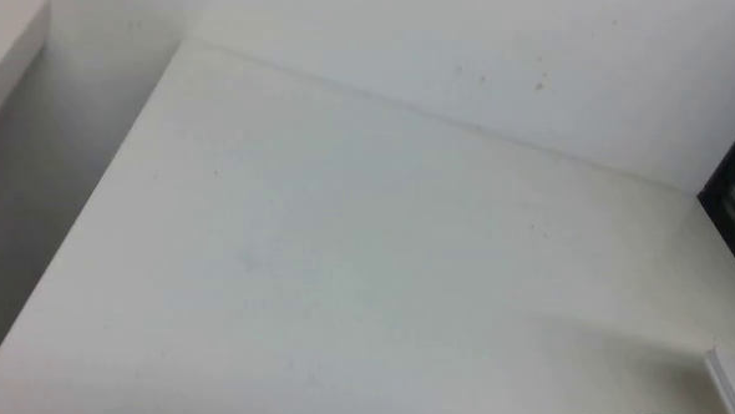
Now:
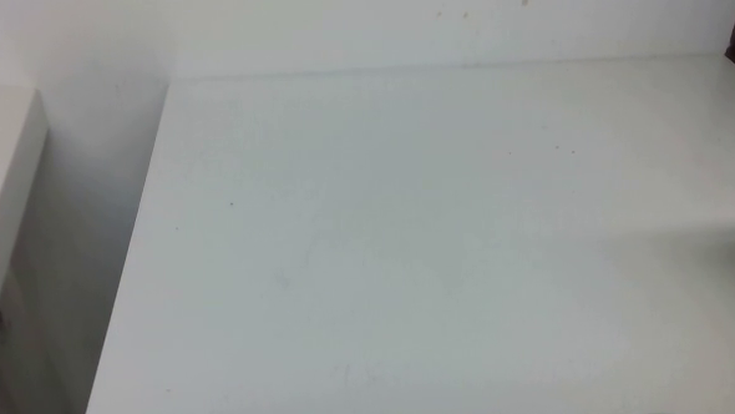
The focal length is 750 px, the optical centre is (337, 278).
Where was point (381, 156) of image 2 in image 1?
[370, 178]
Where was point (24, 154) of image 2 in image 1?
[20, 53]
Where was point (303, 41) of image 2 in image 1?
[327, 47]
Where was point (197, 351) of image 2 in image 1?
[146, 298]
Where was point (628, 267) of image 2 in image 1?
[568, 353]
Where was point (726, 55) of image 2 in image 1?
[698, 197]
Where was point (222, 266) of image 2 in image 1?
[192, 226]
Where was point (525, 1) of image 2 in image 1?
[539, 85]
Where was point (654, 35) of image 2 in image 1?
[640, 157]
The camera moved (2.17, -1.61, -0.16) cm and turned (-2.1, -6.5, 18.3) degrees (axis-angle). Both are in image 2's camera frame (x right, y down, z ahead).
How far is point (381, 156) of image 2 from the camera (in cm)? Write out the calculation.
Same point in image 1: (370, 178)
Lens distortion: small
With the camera's turn undone = (370, 178) rotated by (2.1, 6.5, -18.3) degrees = (417, 130)
Disparity in x = 417 − 381 = 36 px
Pixels from centre = 417 − 337 = 80 px
Depth = (focal length × move right − pixels from centre × move ahead) / disparity = (750 × 2.17 − 80 × (-0.16)) / 36 = (1627.5 − (-12.8)) / 36 = 1640.3 / 36 = 45.6 cm
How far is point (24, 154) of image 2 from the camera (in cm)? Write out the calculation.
Same point in image 1: (20, 53)
Lens distortion: small
With the camera's turn undone = (20, 53) rotated by (2.1, 6.5, -18.3) degrees = (57, 128)
Disparity in x = 57 − 24 = 33 px
Pixels from centre = 57 − 337 = -280 px
Depth = (focal length × move right − pixels from centre × move ahead) / disparity = (750 × 2.17 − (-280) × (-0.16)) / 33 = (1627.5 − 44.8) / 33 = 1582.7 / 33 = 48.0 cm
